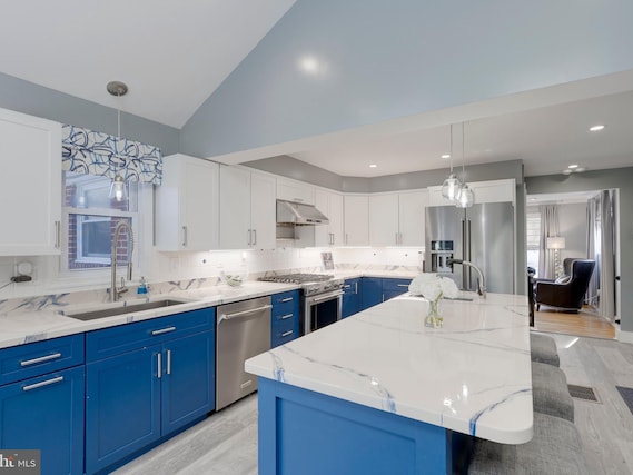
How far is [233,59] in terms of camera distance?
109 inches

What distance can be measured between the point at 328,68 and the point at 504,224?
2.92 m

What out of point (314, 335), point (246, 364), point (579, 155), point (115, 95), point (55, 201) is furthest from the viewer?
point (579, 155)

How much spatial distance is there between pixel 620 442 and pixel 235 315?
3.04 metres

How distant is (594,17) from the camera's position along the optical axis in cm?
156

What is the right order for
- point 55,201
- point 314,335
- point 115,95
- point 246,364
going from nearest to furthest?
1. point 246,364
2. point 314,335
3. point 55,201
4. point 115,95

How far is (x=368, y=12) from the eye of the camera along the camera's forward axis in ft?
7.29

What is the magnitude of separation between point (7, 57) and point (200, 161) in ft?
4.41

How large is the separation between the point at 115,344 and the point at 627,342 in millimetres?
6309

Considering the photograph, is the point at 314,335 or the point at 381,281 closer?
the point at 314,335

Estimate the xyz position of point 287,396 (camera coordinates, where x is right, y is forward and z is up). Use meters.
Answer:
(-0.11, 1.27, -0.59)

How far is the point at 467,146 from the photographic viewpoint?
12.4 ft

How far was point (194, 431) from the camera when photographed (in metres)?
2.57

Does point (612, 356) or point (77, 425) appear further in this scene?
point (612, 356)

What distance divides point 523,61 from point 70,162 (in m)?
2.83

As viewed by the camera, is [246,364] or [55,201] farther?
[55,201]

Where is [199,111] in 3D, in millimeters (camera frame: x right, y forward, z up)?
(-1044, 3087, 1125)

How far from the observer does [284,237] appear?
4.47 metres

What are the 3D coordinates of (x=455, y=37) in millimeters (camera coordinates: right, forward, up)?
(775, 1908, 1115)

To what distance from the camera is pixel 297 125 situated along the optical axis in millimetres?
2495

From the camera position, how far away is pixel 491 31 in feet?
5.91

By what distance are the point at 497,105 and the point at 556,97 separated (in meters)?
0.28

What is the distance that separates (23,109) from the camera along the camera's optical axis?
7.38 ft
